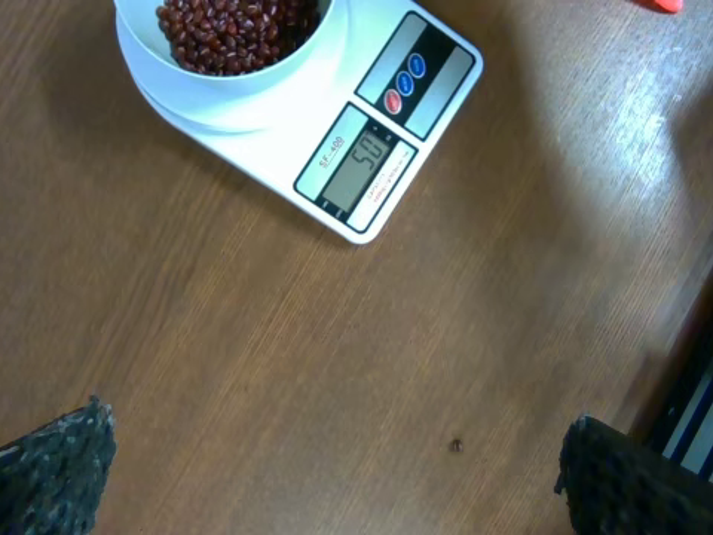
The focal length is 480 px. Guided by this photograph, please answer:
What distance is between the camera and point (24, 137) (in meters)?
0.325

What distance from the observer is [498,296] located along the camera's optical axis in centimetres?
32.9

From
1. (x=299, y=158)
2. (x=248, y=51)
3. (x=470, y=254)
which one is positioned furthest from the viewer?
(x=470, y=254)

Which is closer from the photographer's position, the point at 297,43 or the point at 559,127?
the point at 297,43

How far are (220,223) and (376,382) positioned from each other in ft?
0.492

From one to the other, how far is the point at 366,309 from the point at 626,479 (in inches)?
9.80

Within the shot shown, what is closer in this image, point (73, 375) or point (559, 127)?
point (73, 375)

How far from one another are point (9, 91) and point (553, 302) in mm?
402

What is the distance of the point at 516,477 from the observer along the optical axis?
0.322 metres

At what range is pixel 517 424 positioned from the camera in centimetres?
32.5

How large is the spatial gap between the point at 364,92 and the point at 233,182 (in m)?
0.105

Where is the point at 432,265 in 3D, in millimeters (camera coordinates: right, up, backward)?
(51, 1, -329)

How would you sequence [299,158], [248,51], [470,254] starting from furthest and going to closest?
1. [470,254]
2. [299,158]
3. [248,51]

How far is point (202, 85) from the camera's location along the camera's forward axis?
27.7cm

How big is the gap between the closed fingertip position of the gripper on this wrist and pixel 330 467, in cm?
24.5

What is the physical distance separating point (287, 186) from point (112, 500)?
0.778 feet

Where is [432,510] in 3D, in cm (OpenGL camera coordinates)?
(5.1, -16.1, -31.9)

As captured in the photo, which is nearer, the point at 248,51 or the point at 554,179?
the point at 248,51

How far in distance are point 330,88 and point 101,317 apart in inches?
8.45

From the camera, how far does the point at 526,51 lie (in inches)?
13.36

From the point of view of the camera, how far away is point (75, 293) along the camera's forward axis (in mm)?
320

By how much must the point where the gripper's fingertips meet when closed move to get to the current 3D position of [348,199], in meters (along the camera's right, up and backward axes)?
(-0.002, 0.077, -0.216)

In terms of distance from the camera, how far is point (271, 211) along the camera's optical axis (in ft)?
1.073

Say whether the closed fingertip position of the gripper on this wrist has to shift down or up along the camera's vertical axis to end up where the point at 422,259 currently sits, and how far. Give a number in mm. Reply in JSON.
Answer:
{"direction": "up", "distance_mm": 39}

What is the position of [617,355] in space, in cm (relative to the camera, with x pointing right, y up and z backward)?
(17.7, -6.0, -32.9)

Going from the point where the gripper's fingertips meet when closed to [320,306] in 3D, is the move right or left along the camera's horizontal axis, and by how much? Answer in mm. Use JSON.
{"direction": "left", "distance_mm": 22}

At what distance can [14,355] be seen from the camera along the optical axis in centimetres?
31.6
